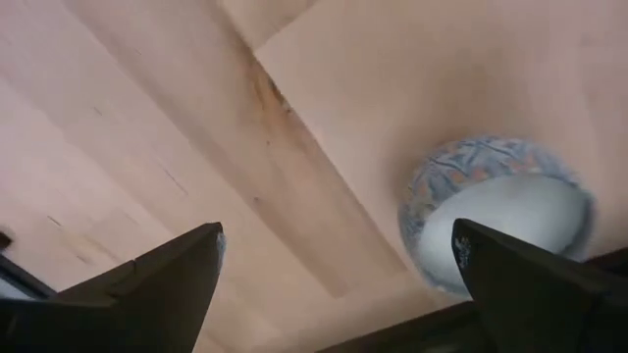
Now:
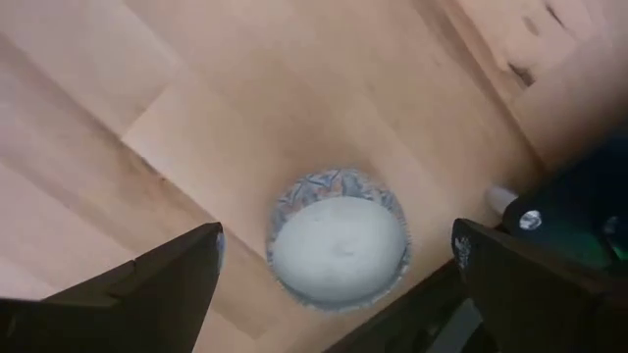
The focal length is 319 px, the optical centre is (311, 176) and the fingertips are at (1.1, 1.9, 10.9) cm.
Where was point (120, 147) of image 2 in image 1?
[250, 63]
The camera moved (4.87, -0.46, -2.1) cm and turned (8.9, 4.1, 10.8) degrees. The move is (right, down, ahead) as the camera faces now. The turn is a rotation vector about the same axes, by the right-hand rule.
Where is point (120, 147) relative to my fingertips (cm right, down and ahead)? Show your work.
In image 1: (250, 63)
Lens distortion: small
With the camera's turn undone = (250, 63) rotated by (-8.9, -4.1, -10.8) degrees = (214, 130)
Parallax in x = 214 - 120 = 94 px
Pixels from centre = 214 - 311 = -97 px
Depth = (focal length × move right - pixels from centre × move ahead) / parallax = (319 × 4.87 - (-97) × (-2.1)) / 94 = (1553.53 - 203.7) / 94 = 1349.83 / 94 = 14.4 cm
Right of the camera = (x - centre x) × depth / focal length = (120 - 311) × 14.4 / 319 = -8.6 cm
Down from the camera = (y - centre y) × depth / focal length = (147 - 176) × 14.4 / 319 = -1.3 cm
Offset = (right, down, depth) - fingertips = (-8.6, -1.3, 14.4) - (1.1, 1.9, 10.9) = (-9.7, -3.2, 3.5) cm
Is that point where the fingertips would close? no
